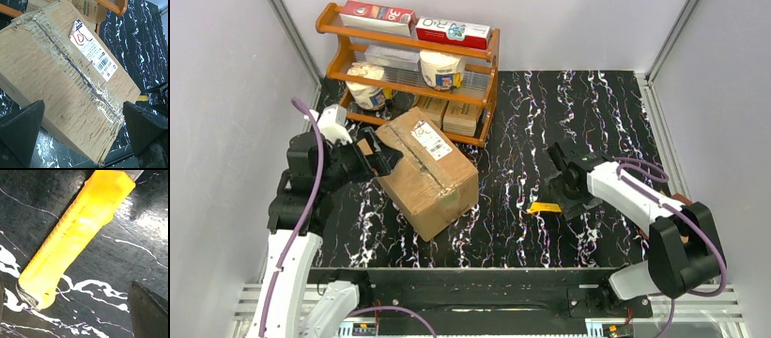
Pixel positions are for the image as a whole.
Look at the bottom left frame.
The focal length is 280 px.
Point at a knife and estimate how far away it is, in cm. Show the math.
Location: (78, 234)
Opposite edges: (68, 207), (100, 229)
Apparent span = √((100 − 68)² + (229 − 207)²) = 39 px
Actual span ≈ 2.4 cm
Depth = focal length × actual span ÷ apparent span = 280 × 2.4 ÷ 39 = 17.2 cm
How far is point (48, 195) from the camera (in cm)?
17.4
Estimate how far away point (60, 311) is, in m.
0.235
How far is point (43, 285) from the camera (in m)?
0.205
